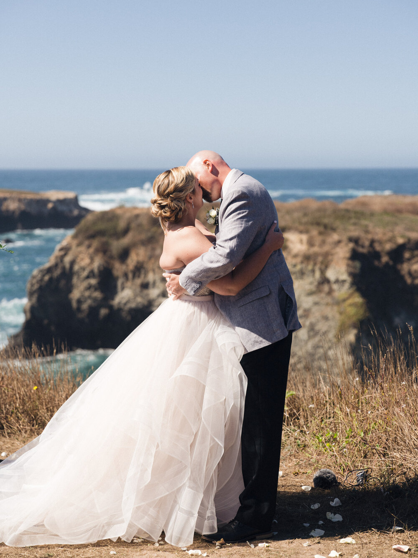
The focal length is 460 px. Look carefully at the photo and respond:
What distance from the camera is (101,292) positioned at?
19250 mm

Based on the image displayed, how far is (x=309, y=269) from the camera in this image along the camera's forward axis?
53.3 feet

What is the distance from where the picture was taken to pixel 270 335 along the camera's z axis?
2742 millimetres

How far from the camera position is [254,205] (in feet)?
8.68

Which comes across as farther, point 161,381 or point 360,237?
point 360,237

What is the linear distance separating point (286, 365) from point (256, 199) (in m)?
1.04

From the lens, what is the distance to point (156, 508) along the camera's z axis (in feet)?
9.06

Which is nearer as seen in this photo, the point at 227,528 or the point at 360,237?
the point at 227,528

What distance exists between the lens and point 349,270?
637 inches

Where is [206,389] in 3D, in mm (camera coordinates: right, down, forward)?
(-14, 653, 2746)

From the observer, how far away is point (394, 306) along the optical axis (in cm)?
1653

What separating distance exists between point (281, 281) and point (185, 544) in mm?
1620

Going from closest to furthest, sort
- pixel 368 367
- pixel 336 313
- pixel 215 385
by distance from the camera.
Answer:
pixel 215 385
pixel 368 367
pixel 336 313

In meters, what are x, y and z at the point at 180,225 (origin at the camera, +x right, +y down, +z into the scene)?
(-0.18, -0.34, 2.93)

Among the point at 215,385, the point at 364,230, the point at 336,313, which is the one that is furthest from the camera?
the point at 364,230

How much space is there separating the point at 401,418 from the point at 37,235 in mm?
45947

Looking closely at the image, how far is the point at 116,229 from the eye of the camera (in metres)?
20.6

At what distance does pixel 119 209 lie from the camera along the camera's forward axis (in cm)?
2250

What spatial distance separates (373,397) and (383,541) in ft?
5.03

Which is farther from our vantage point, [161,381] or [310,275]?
[310,275]

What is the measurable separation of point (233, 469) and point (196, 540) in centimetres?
47

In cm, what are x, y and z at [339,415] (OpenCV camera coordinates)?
(120, 125, 423)

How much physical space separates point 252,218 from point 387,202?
966 inches
